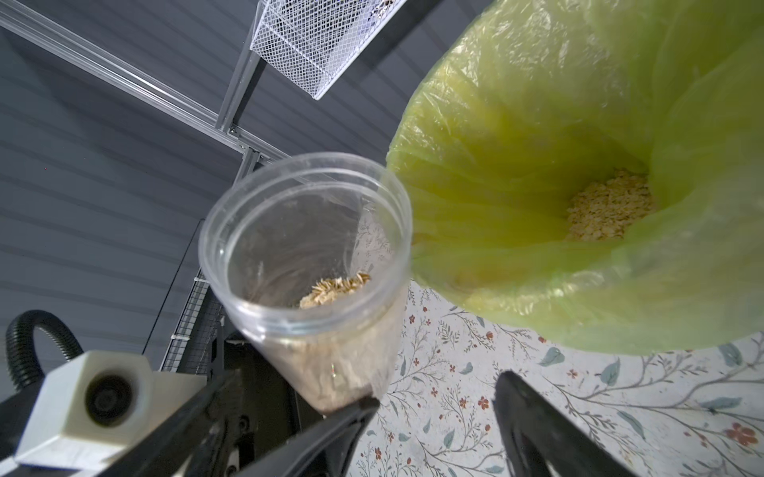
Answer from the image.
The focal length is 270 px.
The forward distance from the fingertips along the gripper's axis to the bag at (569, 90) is 22.2 cm.
